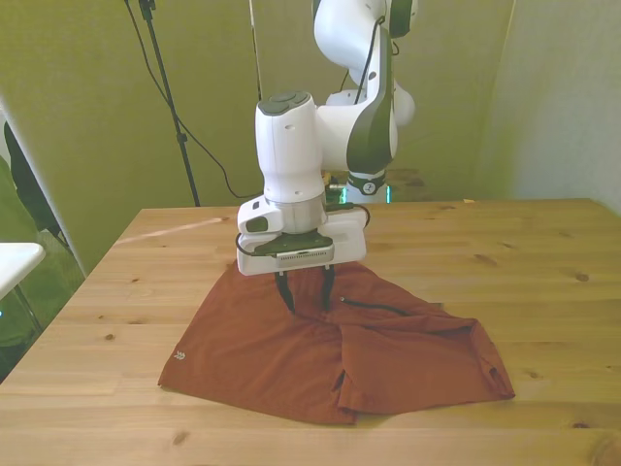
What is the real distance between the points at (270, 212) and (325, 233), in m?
0.096
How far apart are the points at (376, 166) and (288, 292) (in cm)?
24.8
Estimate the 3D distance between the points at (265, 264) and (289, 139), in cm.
20.5
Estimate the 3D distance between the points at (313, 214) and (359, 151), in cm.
10.6
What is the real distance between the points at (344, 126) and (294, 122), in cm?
9.2
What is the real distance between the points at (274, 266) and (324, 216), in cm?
11.3
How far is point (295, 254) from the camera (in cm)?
58.3
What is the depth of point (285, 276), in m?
0.609
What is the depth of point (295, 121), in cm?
46.6
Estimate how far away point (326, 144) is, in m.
0.539
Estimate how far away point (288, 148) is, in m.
0.476
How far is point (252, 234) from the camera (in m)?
0.549
